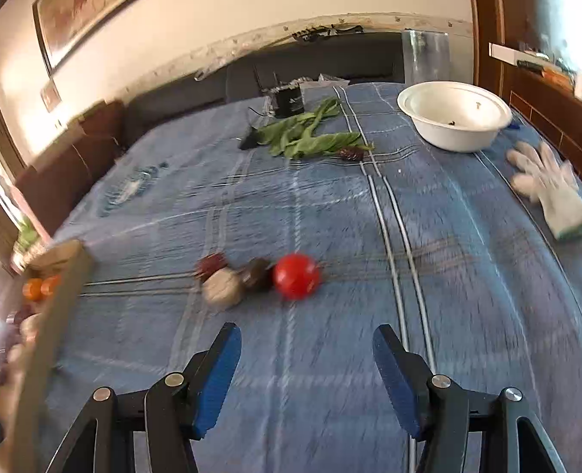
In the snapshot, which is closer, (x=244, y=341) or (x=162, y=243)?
(x=244, y=341)

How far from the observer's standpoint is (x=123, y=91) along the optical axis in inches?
55.95

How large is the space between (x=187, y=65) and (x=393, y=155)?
5.273ft

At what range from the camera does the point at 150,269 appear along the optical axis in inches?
9.18

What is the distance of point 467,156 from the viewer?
25.2 cm

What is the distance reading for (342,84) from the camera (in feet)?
2.77

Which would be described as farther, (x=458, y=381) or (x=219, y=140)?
(x=219, y=140)

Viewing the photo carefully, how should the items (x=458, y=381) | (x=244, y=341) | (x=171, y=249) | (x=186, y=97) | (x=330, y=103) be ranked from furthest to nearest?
(x=186, y=97), (x=330, y=103), (x=171, y=249), (x=244, y=341), (x=458, y=381)

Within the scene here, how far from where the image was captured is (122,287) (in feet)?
0.74

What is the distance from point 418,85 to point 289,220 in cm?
27.9

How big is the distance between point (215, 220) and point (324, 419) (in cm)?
19.3

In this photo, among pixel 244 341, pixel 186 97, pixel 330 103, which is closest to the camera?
pixel 244 341

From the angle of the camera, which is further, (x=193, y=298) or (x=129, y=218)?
(x=129, y=218)

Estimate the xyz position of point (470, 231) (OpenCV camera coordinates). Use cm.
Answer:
(14.2, -0.7, 17.5)

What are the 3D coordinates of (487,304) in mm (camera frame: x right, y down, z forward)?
(129, 42, 134)

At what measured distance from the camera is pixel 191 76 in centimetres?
118.9

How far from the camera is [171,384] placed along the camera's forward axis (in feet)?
0.22

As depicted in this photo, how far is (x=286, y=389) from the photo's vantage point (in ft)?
0.43

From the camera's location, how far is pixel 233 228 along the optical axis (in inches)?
9.29

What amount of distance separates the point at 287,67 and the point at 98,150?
4.108ft

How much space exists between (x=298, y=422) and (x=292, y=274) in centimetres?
9.1

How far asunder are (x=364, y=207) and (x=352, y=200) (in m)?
0.01

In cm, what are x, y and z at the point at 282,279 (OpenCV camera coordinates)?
(-0.5, 2.8, 16.8)
